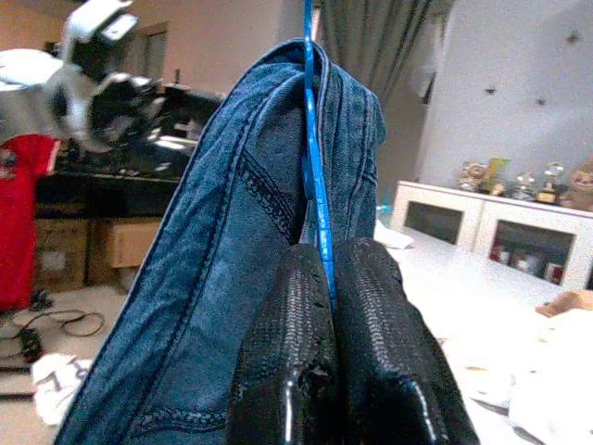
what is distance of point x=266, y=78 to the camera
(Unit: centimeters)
17.7 centimeters or so.
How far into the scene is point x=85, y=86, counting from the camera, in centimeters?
Depth: 29.5 centimeters.
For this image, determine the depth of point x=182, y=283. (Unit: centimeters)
Roughly 14.9 centimeters.
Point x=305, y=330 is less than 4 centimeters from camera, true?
no
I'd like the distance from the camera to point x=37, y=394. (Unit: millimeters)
Around 1067 millimeters.
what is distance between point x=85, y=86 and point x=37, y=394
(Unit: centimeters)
Best guess: 114.4 centimeters.
